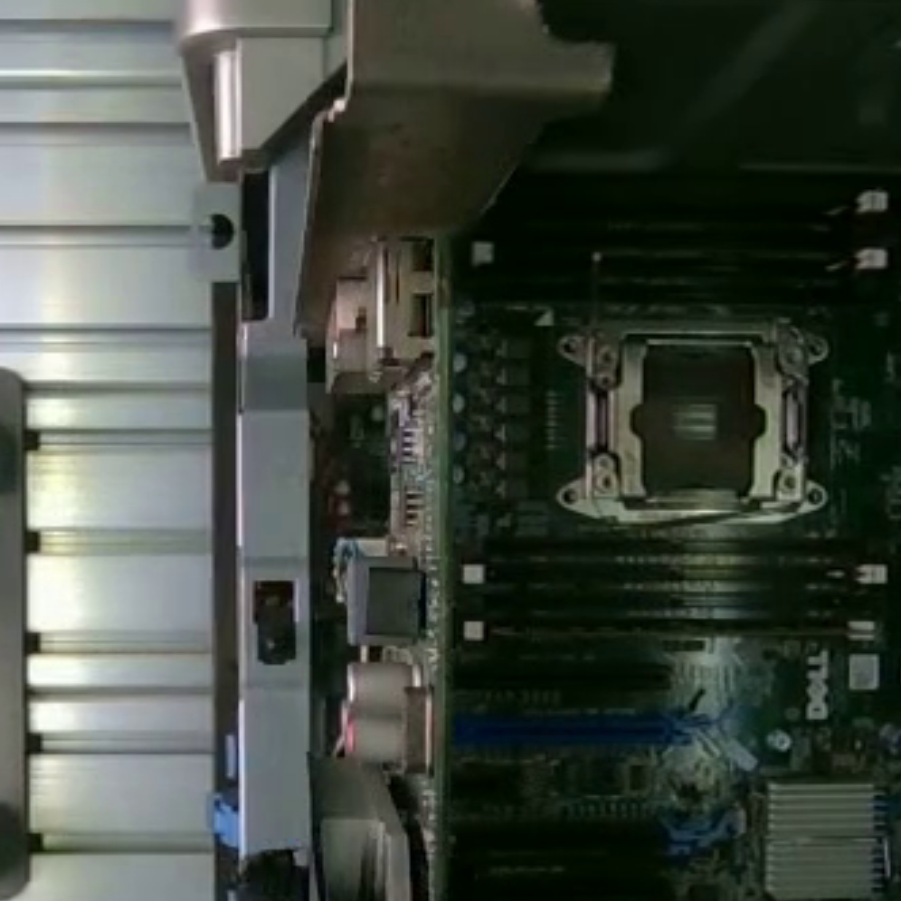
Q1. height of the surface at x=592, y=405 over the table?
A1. About 2.0 cm.

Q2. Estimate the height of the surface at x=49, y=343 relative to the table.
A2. About 0.0 cm.

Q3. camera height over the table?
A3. About 41.5 cm.

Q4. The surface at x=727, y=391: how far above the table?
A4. About 1.7 cm.

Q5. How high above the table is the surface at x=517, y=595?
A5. About 2.0 cm.

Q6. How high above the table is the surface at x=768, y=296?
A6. About 1.6 cm.

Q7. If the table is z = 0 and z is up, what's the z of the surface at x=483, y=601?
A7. About 2.2 cm.

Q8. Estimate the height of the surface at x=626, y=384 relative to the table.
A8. About 1.9 cm.

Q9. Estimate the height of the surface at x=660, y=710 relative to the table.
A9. About 1.6 cm.

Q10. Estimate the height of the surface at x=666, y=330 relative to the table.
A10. About 1.7 cm.

